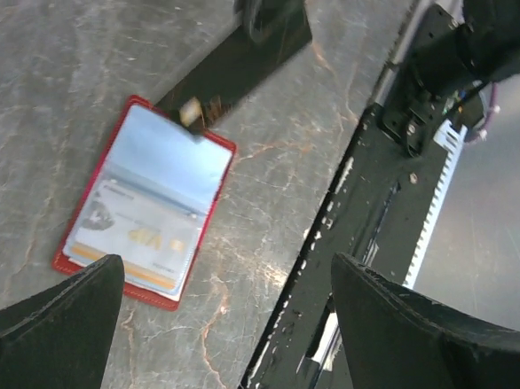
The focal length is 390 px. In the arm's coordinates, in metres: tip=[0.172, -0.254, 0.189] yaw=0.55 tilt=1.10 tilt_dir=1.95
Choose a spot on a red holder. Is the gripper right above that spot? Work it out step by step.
Red holder: pixel (63, 265)
Where the gripper would land: (162, 274)
Offset right in the image ≈ -0.075 m
Offset up in the image ≈ 0.007 m
Image right, in the arm's axes = (cos(yaw), sin(yaw)) = (cos(0.55), sin(0.55)) = (0.853, 0.523)
Image up, in the arm's axes = (-sin(yaw), cos(yaw)) = (-0.523, 0.853)
Move = offset right × image right + offset up × image up = -0.075 × (0.853, 0.523) + 0.007 × (-0.523, 0.853) = (-0.068, -0.033) m
New position = tip + move = (0.172, -0.254) + (-0.068, -0.033) = (0.104, -0.287) m
Length of the move = √((-0.068)² + (-0.033)²) = 0.076 m
Lined up (within 0.02 m)? 0.076 ≥ 0.02, so no
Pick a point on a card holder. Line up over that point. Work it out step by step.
Card holder: pixel (186, 190)
Where the gripper would land: (162, 274)
Offset right in the image ≈ 0.018 m
Offset up in the image ≈ 0.072 m
Image right, in the arm's axes = (cos(yaw), sin(yaw)) = (cos(0.55), sin(0.55)) = (0.853, 0.523)
Image up, in the arm's axes = (-sin(yaw), cos(yaw)) = (-0.523, 0.853)
Move = offset right × image right + offset up × image up = 0.018 × (0.853, 0.523) + 0.072 × (-0.523, 0.853) = (-0.022, 0.071) m
New position = tip + move = (0.172, -0.254) + (-0.022, 0.071) = (0.150, -0.183) m
Length of the move = √((-0.022)² + 0.071²) = 0.074 m
Lined up to begin with (within 0.02 m)? 0.074 ≥ 0.02, so no
